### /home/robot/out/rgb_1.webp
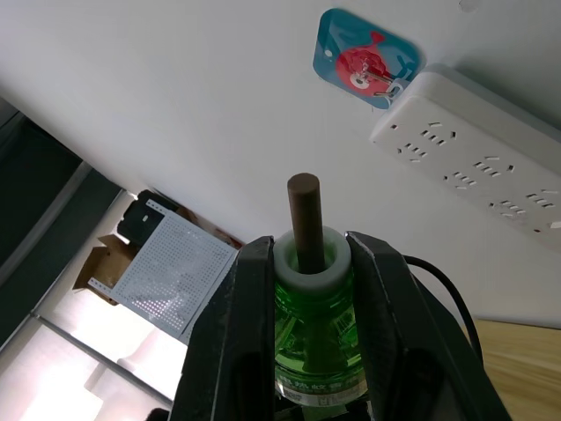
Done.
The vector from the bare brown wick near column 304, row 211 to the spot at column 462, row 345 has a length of 40 millimeters.
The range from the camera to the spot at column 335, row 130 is 319 millimeters.
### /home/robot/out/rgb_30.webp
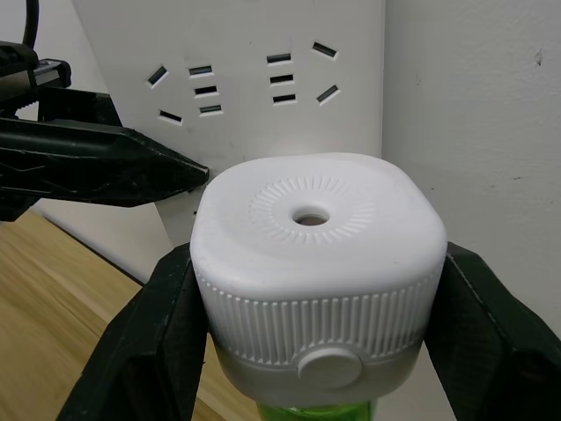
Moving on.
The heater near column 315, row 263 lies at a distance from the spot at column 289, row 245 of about 7 millimeters.
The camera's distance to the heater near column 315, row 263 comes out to 65 millimeters.
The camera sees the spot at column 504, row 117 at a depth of 128 millimeters.
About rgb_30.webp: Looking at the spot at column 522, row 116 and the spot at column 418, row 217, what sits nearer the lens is the spot at column 418, row 217.
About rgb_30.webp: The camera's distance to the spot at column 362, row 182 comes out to 90 millimeters.
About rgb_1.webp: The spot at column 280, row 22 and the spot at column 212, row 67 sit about 120 millimeters from each other.
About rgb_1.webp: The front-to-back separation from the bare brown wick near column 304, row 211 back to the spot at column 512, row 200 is 133 millimeters.
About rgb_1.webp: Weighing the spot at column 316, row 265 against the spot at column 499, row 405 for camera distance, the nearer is the spot at column 499, row 405.
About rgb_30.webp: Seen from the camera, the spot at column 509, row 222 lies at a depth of 146 millimeters.
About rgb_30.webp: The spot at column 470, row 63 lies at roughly 124 millimeters from the camera.
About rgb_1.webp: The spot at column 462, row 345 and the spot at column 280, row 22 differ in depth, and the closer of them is the spot at column 462, row 345.
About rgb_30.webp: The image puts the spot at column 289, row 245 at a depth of 70 millimeters.
